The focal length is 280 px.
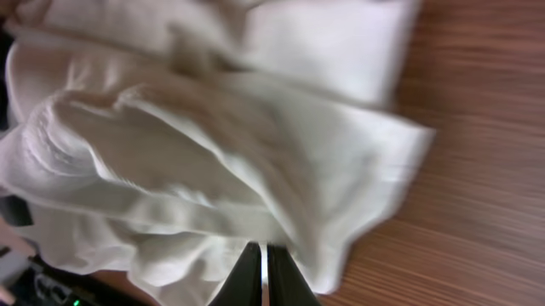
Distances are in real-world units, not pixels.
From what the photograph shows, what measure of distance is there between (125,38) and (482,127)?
18.5 cm

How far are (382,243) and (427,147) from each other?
67 millimetres

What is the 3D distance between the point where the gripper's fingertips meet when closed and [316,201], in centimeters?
6.4

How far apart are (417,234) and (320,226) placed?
2.03 inches

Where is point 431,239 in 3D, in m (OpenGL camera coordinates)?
(0.086, -0.046, -0.146)

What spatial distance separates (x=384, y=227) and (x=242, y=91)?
0.354ft

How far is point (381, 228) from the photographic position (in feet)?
0.51

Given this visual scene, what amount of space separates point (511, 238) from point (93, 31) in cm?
25.1

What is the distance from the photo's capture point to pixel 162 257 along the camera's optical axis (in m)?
0.17

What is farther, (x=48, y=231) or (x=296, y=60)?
(x=48, y=231)

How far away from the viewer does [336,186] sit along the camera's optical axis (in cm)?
14.6

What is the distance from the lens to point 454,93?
10.9 centimetres

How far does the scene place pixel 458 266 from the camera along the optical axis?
14.7cm

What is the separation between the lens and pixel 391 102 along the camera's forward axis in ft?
0.39

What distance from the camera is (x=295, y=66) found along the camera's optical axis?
0.13 m

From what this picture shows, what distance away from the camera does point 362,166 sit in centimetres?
13.6

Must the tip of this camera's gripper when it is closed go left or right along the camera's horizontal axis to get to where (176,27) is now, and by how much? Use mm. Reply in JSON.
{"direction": "left", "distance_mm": 48}

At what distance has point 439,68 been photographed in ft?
0.35

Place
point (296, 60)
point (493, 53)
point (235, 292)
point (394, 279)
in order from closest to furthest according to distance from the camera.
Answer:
point (235, 292) → point (493, 53) → point (296, 60) → point (394, 279)

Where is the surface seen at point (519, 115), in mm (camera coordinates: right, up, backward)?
(95, 14, -104)

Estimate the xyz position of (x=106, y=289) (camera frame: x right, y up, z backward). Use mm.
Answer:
(-237, -199, -396)

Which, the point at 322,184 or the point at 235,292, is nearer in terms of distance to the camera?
the point at 235,292

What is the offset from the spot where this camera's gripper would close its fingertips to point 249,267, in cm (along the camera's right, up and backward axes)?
(-0.5, 0.5, 2.3)

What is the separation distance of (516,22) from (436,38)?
23 millimetres

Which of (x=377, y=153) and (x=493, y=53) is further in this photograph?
(x=377, y=153)

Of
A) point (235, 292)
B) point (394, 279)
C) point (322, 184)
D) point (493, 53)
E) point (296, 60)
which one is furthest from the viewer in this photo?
point (394, 279)

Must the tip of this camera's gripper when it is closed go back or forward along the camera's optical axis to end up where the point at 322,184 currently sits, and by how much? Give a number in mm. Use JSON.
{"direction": "forward", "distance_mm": 53}
